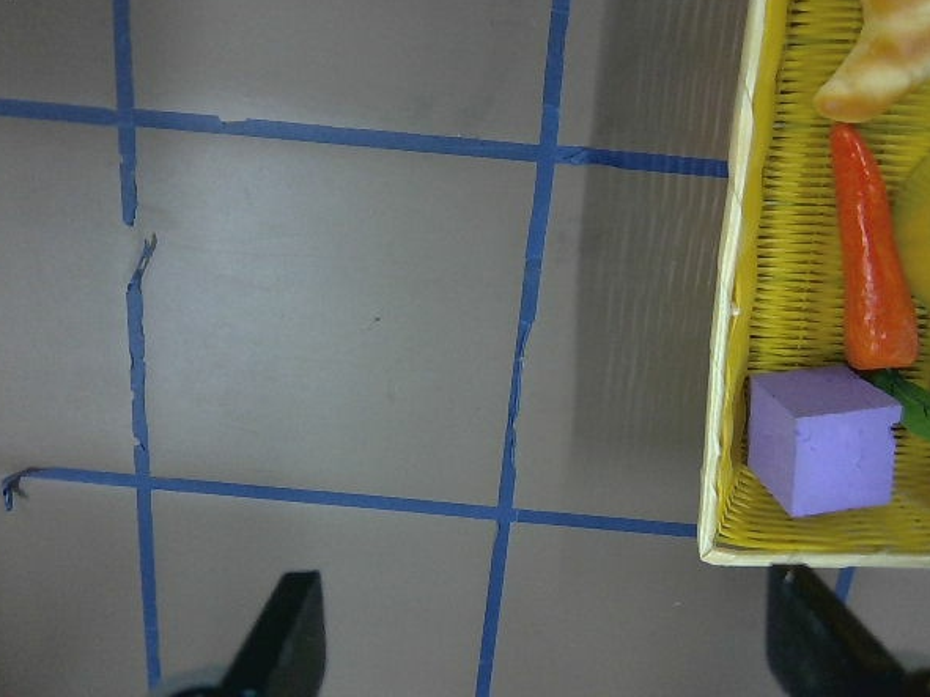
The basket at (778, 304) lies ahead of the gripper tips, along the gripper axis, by 280 millimetres.
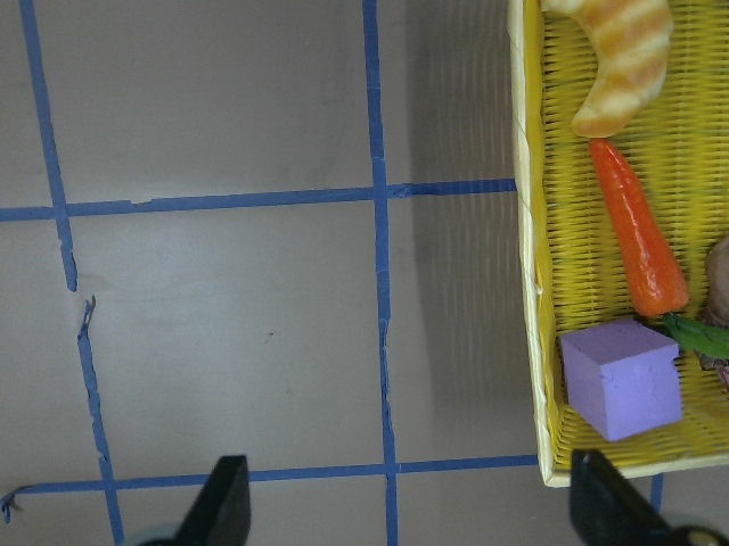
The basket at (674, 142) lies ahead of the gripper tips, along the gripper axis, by 249 millimetres.
